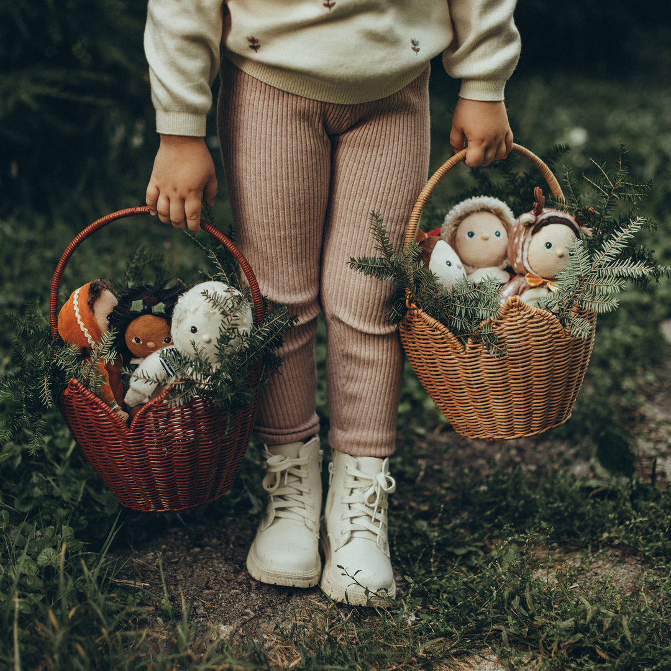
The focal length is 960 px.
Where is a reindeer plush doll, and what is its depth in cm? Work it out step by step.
Pixel: (538, 250)
Edges: (522, 299), (553, 209)
Size in the image = √((553 − 522)² + (299 − 209)²) = 95 px
Real size ≈ 8.8 cm
Distance from the camera = focal length × real size / size in the image = 960 × 8.8 / 95 = 88.9 cm
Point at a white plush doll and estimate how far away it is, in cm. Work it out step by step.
Pixel: (193, 336)
Edges: (125, 402), (239, 292)
Size in the image = √((239 − 125)² + (402 − 292)²) = 158 px
Real size ≈ 13.4 cm
Distance from the camera = focal length × real size / size in the image = 960 × 13.4 / 158 = 81.4 cm
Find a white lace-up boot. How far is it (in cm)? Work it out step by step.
Pixel: (357, 532)
Edges: (357, 457), (358, 604)
Size in the image = √((358 − 357)² + (604 − 457)²) = 147 px
Real size ≈ 13.9 cm
Distance from the camera = focal length × real size / size in the image = 960 × 13.9 / 147 = 90.8 cm
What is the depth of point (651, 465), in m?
1.047
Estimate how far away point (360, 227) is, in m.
0.878
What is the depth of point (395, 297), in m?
0.889
